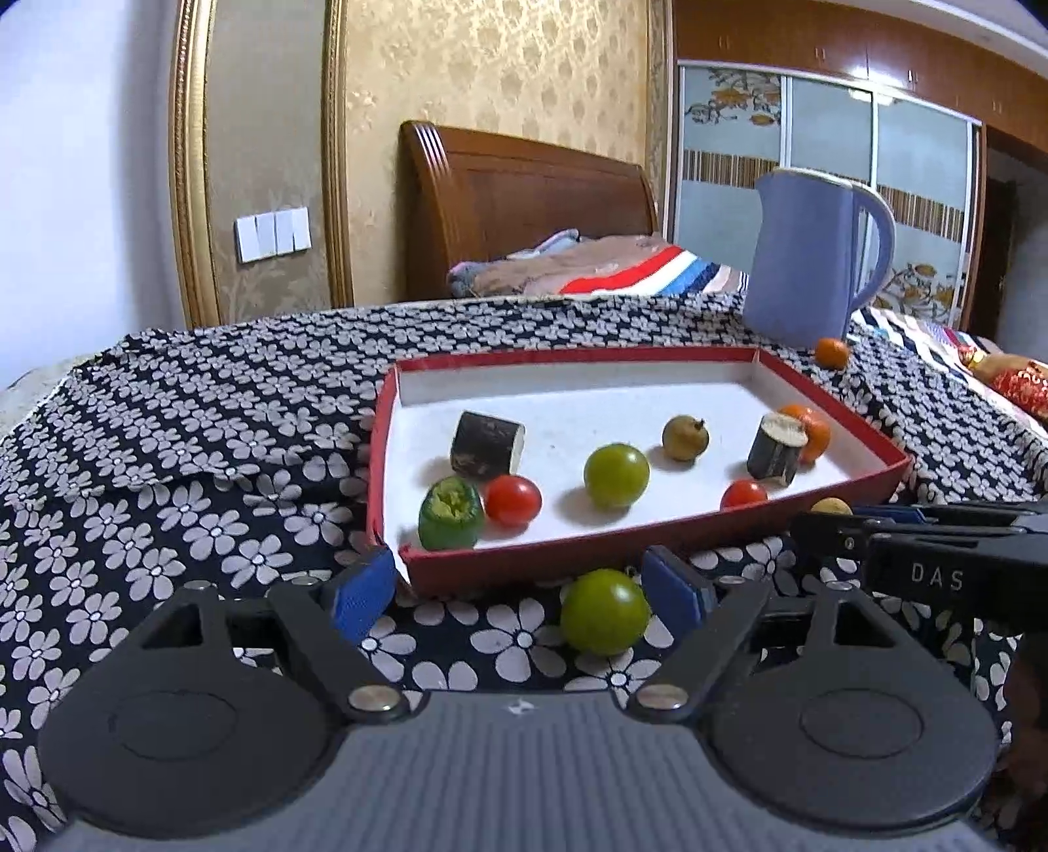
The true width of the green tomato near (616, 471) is 0.034 m.
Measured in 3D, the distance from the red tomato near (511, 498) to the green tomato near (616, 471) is 0.056 m.
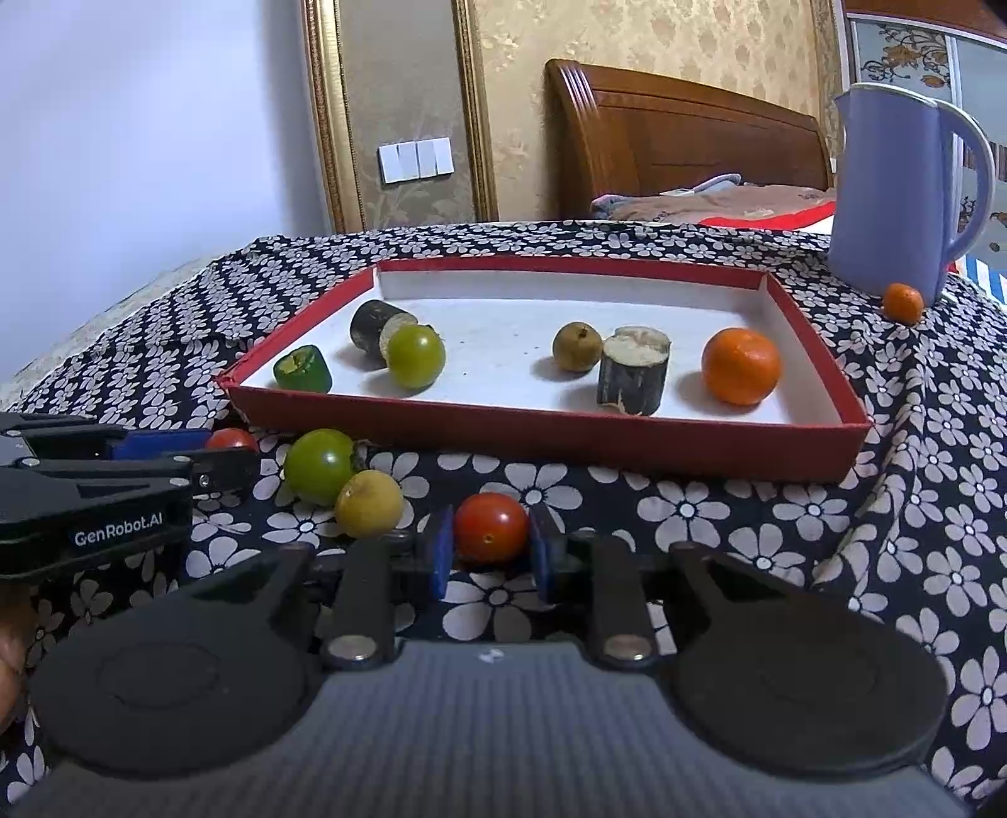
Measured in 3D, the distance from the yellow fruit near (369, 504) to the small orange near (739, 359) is 0.183 m.
